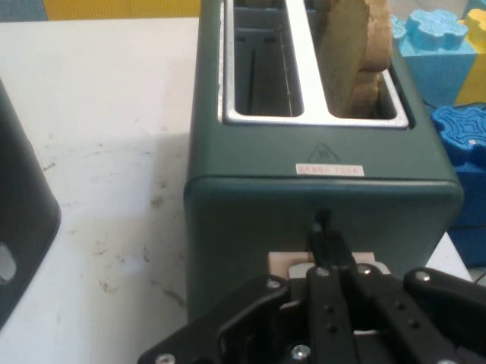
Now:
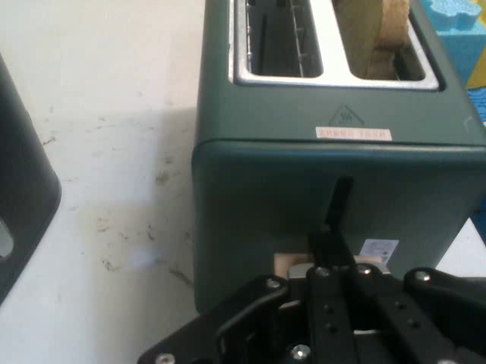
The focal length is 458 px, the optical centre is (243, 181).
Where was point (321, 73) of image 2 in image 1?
[302, 112]
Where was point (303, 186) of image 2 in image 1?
[285, 216]
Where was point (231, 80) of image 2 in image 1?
[220, 119]
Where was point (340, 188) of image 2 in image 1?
[319, 218]
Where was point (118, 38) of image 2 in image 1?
[115, 65]
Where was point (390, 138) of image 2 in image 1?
[363, 174]
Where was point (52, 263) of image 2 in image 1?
[51, 285]
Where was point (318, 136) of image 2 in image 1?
[298, 172]
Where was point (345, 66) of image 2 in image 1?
[323, 105]
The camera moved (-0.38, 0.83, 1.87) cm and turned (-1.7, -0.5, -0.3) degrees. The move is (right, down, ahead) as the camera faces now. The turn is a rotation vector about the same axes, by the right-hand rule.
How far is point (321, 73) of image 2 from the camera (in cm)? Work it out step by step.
In image 1: (302, 112)
Lens distortion: small
Corrected for the turn = (302, 112) rotated by (1.7, 0.5, 0.3) degrees = (307, 98)
Disparity in y = 98 - 73 = 25 px
Pixels from centre = 98 - 181 = -83 px
Depth = (focal length × move down - pixels from centre × move ahead) / disparity = (458 × 0.83 - (-83) × 1.87) / 25 = (380.14 - (-155.21)) / 25 = 535.35 / 25 = 21.4 cm
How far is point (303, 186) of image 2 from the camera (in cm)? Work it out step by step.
In image 1: (285, 216)
Lens distortion: small
Corrected for the turn = (285, 216) rotated by (1.7, 0.5, 0.3) degrees = (289, 203)
Disparity in y = 203 - 186 = 17 px
Pixels from centre = 203 - 181 = 22 px
Depth = (focal length × move down - pixels from centre × move ahead) / disparity = (458 × 0.83 - 22 × 1.87) / 17 = (380.14 - 41.14) / 17 = 339 / 17 = 19.9 cm
